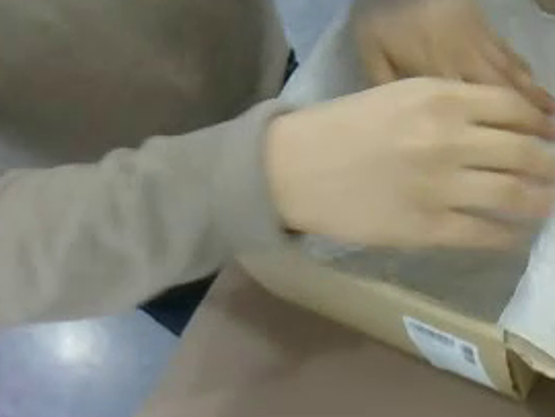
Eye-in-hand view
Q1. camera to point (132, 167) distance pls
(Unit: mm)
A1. 387 millimetres

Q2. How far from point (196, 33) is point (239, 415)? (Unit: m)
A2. 0.314 metres

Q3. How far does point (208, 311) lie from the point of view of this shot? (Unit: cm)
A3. 59.5 centimetres

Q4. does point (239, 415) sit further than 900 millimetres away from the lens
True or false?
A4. false

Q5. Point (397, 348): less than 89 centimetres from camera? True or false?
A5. true

